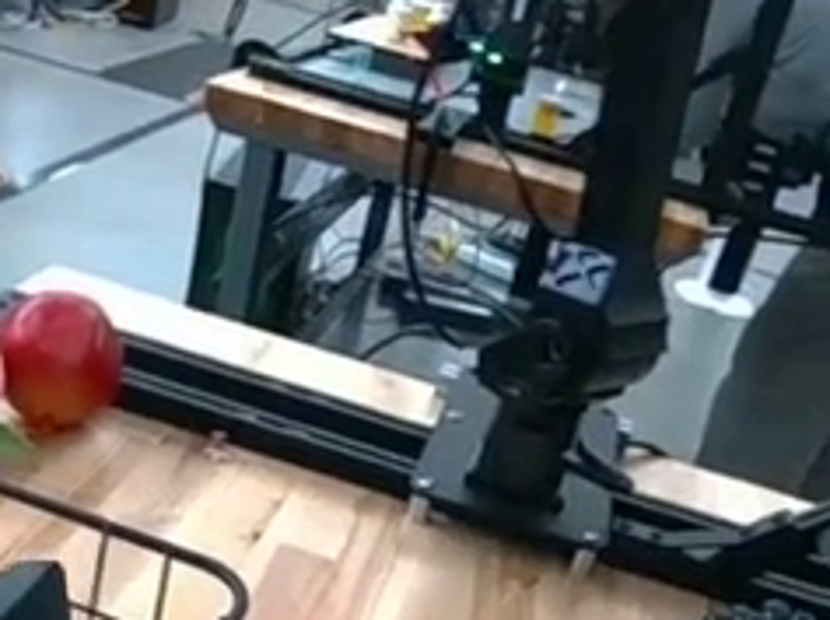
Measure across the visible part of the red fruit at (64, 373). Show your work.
Actual size ~ 8.5 cm
Opposite edges: (48, 290), (75, 424)
Size in pixels = sqrt((75 - 48)**2 + (424 - 290)**2) = 137 px
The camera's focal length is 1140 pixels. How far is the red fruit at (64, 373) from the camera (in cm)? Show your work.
Depth = focal length * actual size / size in pixels = 1140 * 8.5 / 137 = 70.7 cm
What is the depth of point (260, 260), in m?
2.086
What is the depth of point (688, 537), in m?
0.721
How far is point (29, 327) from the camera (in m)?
0.680
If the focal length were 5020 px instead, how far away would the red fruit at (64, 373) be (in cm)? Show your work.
Depth = focal length * actual size / size in pixels = 5020 * 8.5 / 137 = 311.5 cm
